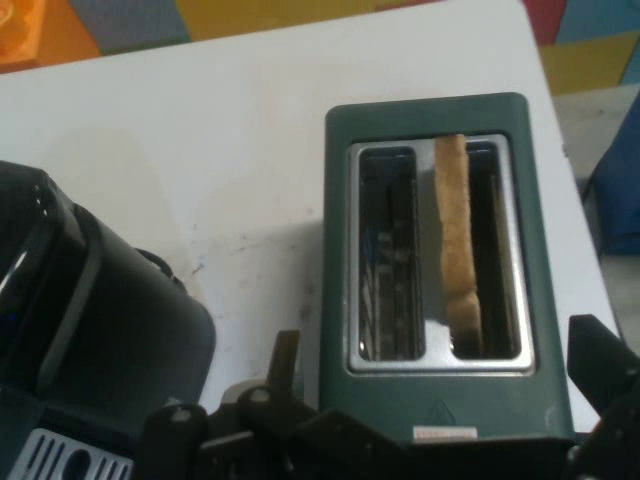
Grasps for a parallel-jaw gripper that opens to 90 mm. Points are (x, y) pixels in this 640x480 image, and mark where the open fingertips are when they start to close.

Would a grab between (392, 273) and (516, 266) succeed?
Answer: Yes

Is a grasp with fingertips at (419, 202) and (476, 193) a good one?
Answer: Yes

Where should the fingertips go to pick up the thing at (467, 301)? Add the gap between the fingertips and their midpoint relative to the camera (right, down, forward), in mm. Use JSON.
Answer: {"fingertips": [[414, 231], [486, 225]], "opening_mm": 37, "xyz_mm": [68, -6, 318]}

